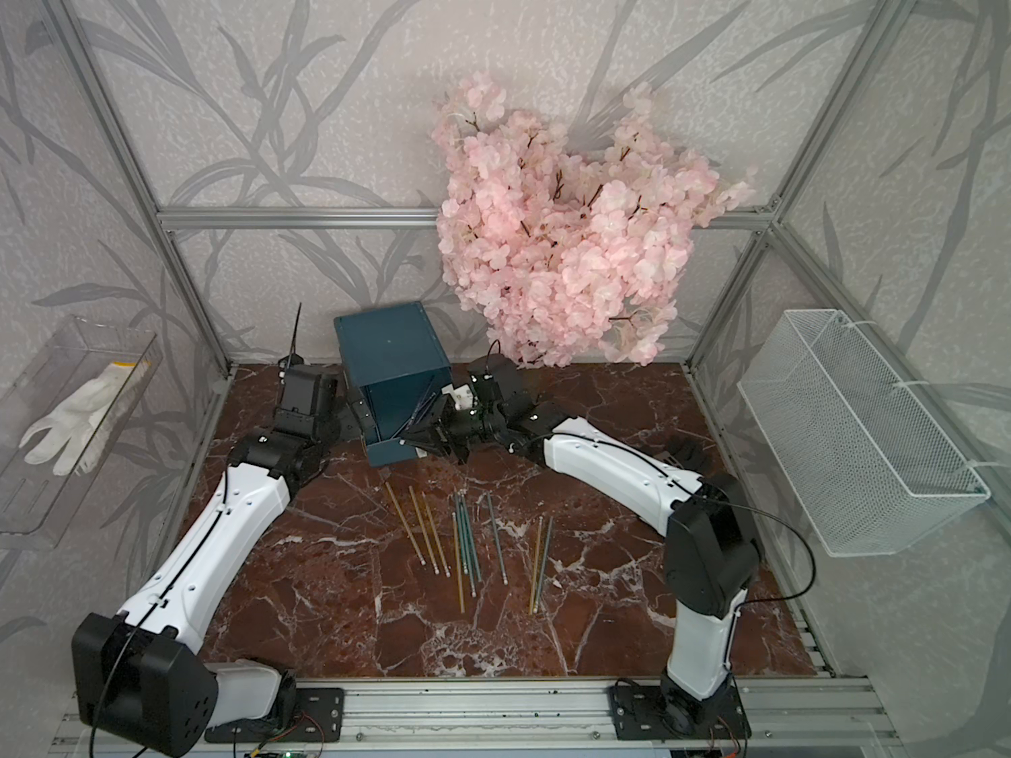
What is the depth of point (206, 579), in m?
0.443
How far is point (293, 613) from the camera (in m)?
0.854
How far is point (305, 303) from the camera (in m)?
1.141
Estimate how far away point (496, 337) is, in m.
0.884
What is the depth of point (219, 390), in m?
1.224
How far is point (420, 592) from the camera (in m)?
0.874
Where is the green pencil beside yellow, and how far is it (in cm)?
(537, 600), 86.0 cm
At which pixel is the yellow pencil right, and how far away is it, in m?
(541, 520), 0.960 m
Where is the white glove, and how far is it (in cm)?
(81, 425), 69.0 cm
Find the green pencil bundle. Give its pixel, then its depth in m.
(467, 533), 0.937 m
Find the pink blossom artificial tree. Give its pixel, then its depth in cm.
(562, 259), 63.5 cm
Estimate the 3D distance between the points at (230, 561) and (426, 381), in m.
0.525
